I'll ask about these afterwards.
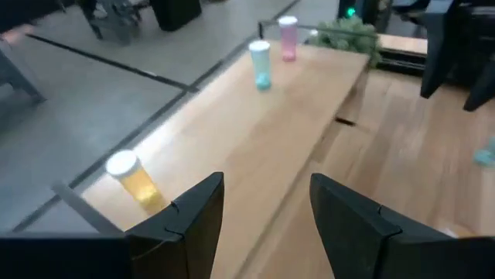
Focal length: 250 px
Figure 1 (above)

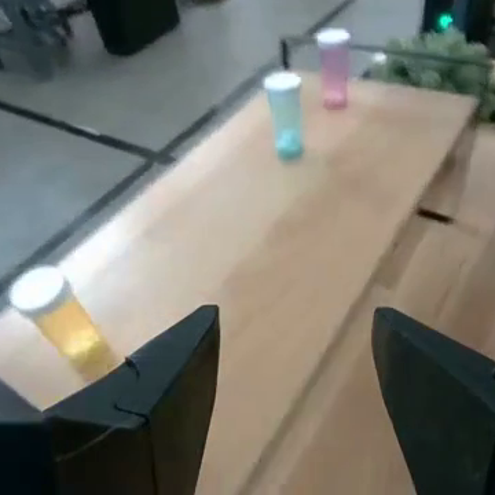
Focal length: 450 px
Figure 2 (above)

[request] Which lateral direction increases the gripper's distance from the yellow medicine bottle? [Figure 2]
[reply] right
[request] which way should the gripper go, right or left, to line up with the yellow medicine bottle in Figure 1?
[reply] left
